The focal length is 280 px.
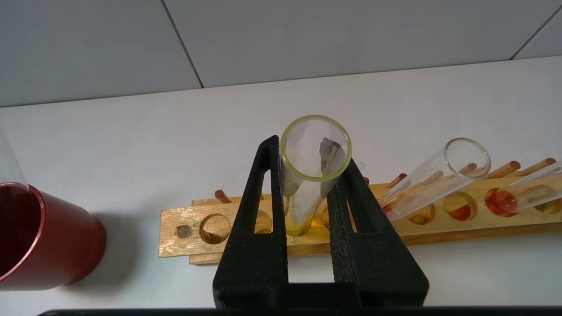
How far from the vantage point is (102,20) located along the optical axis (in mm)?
275

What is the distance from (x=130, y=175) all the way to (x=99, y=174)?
0.131ft

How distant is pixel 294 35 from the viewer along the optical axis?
1.016ft

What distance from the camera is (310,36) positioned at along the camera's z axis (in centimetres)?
31.1

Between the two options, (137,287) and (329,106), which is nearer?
(137,287)

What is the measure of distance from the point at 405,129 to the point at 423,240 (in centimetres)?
13.1

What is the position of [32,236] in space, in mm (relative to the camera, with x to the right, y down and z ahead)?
(-243, 80, 277)

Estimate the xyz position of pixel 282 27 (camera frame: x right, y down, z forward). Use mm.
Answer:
(5, -135, 299)

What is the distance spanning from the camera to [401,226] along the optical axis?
0.204 m

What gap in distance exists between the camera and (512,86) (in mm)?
353

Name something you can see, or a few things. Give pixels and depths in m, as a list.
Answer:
- red cup [41, 239]: 0.211 m

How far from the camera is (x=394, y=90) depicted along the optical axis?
36.1 centimetres

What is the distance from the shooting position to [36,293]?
28.1cm

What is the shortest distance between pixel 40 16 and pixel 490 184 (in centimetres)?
41.8

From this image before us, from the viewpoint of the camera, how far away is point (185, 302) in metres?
0.269

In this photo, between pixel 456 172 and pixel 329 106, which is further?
pixel 329 106

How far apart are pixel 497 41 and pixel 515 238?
23.1 cm

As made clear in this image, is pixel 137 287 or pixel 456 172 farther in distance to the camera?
pixel 137 287
